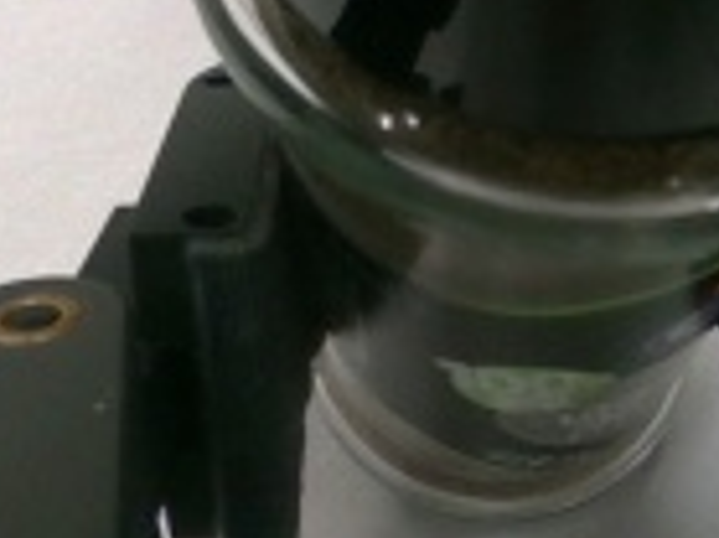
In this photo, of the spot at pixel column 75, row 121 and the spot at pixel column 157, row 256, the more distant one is the spot at pixel column 75, row 121.
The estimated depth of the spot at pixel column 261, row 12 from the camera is 52mm.
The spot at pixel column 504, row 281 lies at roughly 59mm from the camera.
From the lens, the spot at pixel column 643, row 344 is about 70mm away.
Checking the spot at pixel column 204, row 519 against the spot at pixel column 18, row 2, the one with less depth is the spot at pixel column 204, row 519.
